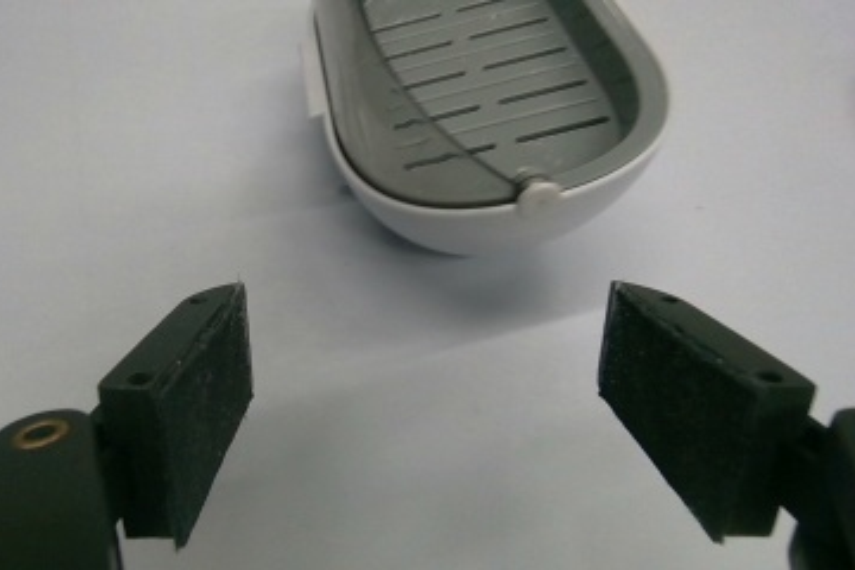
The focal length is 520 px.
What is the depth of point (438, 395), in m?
0.139
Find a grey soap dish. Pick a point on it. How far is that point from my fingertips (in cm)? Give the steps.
Where the fingertips would meet: at (417, 319), depth ≈ 11.4 cm
Grey soap dish: at (490, 100), depth ≈ 15.5 cm
Ahead = object depth − fingertip depth = 15.5 − 11.4 = 4.1 cm
Right of the fingertips ≈ 2.6 cm
Down from the fingertips ≈ -6.3 cm
Total distance = √(ahead² + right² + down²) = √(4.1² + 2.6² + (-6.3)²) = 8.0 cm
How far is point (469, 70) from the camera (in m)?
0.163
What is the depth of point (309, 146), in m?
0.185
